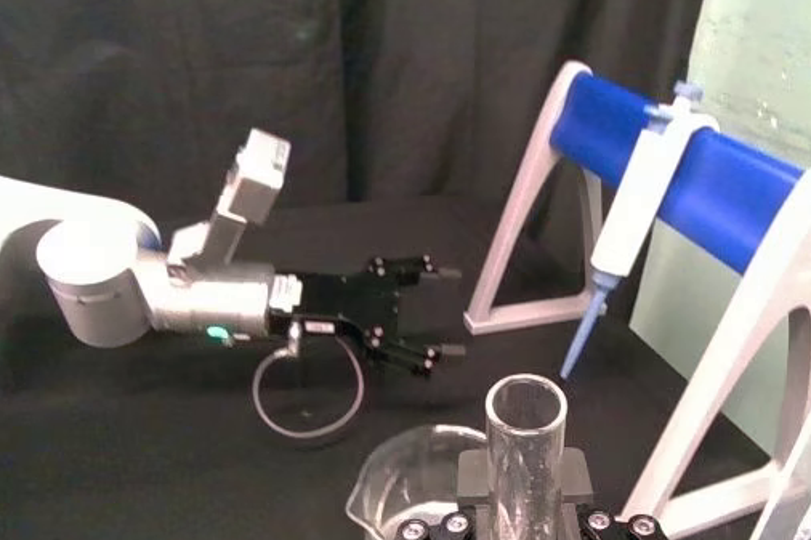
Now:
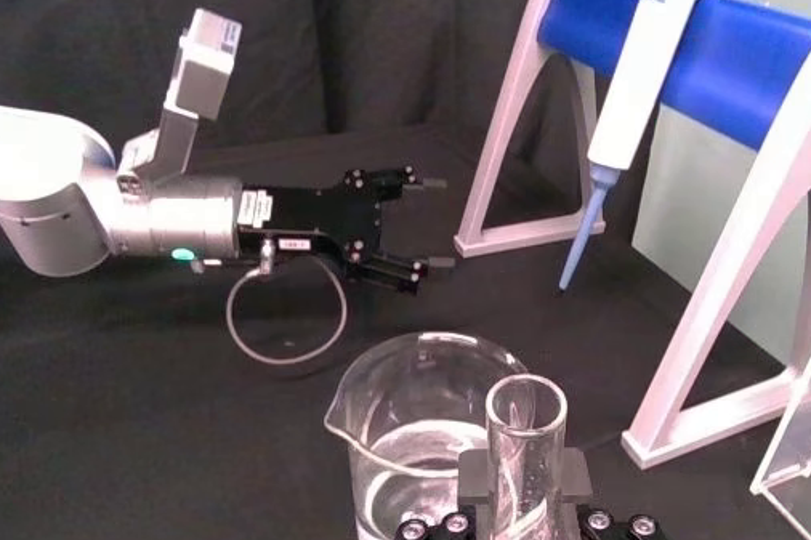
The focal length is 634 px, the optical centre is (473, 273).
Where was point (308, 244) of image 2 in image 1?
[332, 328]
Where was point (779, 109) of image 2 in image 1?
[761, 243]
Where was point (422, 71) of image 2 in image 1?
[440, 147]
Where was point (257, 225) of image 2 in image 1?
[287, 309]
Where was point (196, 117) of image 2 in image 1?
[244, 222]
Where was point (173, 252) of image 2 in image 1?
[209, 329]
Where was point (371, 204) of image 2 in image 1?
[390, 291]
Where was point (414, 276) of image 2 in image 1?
[428, 362]
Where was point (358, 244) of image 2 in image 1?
[378, 330]
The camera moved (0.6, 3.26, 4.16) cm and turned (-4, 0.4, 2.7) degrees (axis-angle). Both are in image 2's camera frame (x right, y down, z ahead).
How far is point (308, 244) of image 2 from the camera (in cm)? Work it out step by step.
Same point in image 1: (332, 328)
Lens distortion: small
Without the rotation = (332, 328) rotated by (4, -0.4, -2.7) degrees = (330, 290)
Disparity in y = 290 − 244 = 46 px
Pixels from centre = 290 − 273 = 17 px
Depth = (focal length × move down − pixels from centre × move ahead) / disparity = (634 × 3.26 − 17 × 4.16) / 46 = (2066.84 − 70.72) / 46 = 1996.12 / 46 = 43.4 cm
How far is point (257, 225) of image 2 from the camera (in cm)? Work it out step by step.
Same point in image 1: (287, 309)
Lens distortion: small
Without the rotation = (287, 309) rotated by (4, -0.4, -2.7) degrees = (283, 274)
Disparity in y = 274 − 225 = 49 px
Pixels from centre = 274 − 273 = 1 px
Depth = (focal length × move down − pixels from centre × move ahead) / disparity = (634 × 3.26 − 1 × 4.16) / 49 = (2066.84 − 4.16) / 49 = 2062.68 / 49 = 42.1 cm
